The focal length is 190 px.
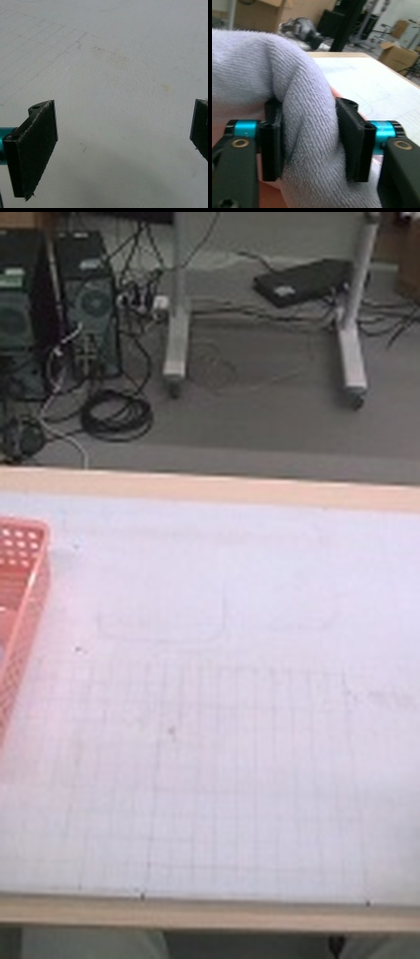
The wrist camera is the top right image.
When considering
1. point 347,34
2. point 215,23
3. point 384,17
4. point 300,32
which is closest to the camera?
point 347,34

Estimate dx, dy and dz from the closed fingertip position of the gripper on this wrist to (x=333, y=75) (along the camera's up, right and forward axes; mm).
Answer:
(79, 49, 376)

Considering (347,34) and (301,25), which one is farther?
(301,25)

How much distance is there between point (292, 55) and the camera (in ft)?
0.28

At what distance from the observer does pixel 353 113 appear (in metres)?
0.09

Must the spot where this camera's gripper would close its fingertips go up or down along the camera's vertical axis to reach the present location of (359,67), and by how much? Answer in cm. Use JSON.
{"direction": "up", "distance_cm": 12.0}

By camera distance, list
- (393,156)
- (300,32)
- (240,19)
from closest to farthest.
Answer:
(393,156), (240,19), (300,32)

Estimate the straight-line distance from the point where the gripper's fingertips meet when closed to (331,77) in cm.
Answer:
37.0

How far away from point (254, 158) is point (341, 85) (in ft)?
1.36

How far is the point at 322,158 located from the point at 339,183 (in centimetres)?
1.2

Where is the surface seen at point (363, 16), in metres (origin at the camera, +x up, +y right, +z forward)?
(1.626, 0.856, 3.603)

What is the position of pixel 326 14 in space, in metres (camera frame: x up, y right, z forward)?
(1.450, 0.165, 3.078)

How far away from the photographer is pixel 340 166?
0.08 meters

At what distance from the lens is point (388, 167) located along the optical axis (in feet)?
0.24

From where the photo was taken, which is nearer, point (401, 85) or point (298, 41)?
point (401, 85)

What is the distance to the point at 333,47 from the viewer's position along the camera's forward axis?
1.60 meters

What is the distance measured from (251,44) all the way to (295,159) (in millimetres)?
63

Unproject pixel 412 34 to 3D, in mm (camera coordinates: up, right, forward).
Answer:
(1316, 1798, 3795)

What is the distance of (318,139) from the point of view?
0.08m

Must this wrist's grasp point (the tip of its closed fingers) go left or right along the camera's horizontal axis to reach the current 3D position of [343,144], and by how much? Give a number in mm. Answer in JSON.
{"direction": "right", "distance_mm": 18}

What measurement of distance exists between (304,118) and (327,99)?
1.4 cm

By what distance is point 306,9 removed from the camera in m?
2.98

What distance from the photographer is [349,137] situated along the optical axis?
8.3cm

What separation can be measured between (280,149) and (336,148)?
0.03m

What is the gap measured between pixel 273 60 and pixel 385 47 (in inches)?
121.21

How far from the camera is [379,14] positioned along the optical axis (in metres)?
3.73
